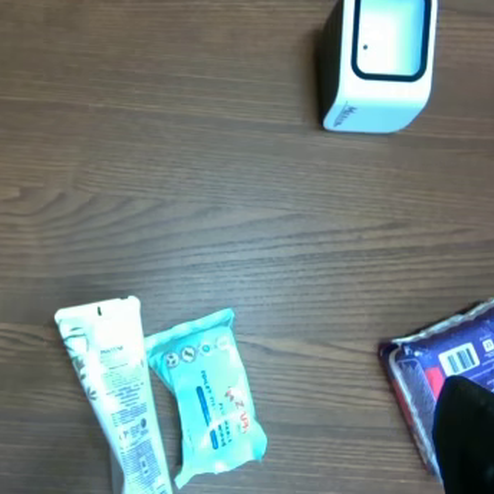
To be level with the purple box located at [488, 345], the gripper must still advance 23.7 centimeters.
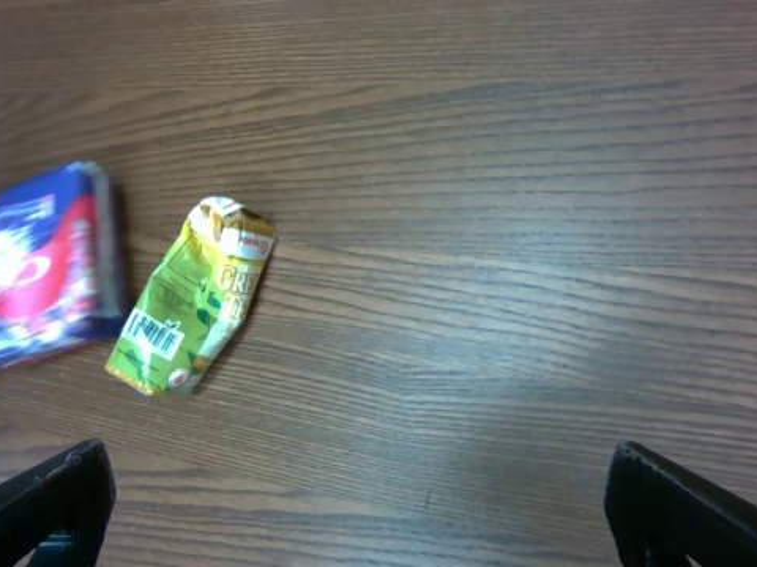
To be level with the pale green packet, the gripper must still advance 22.0 centimeters.
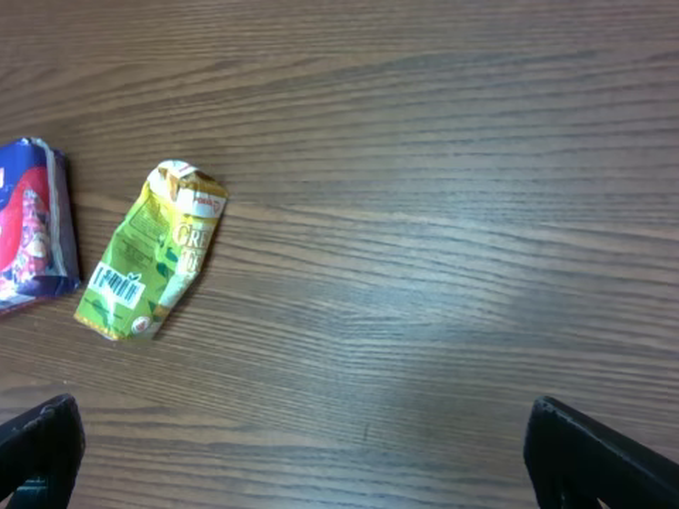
To be level with the pale green packet, the gripper must still advance 22.4 centimeters.
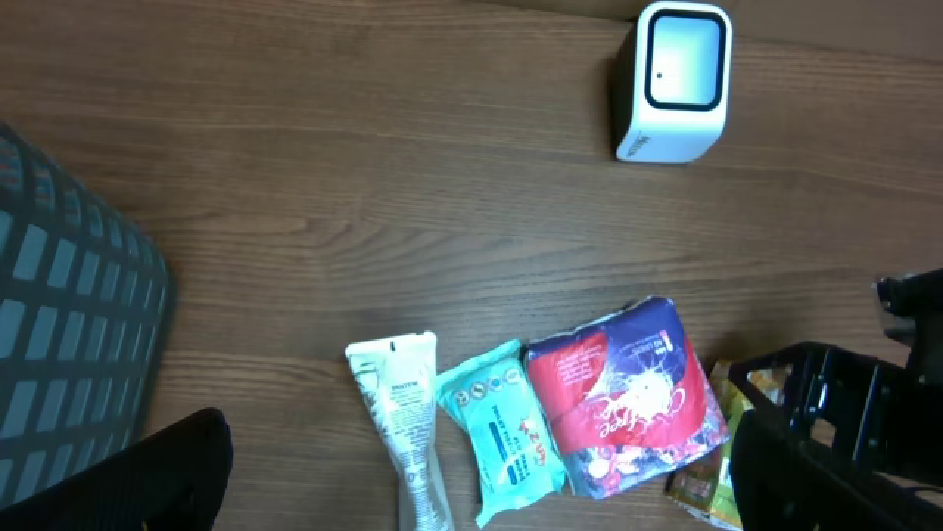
To be level with the teal packet, the gripper must still advance 23.0 centimeters.
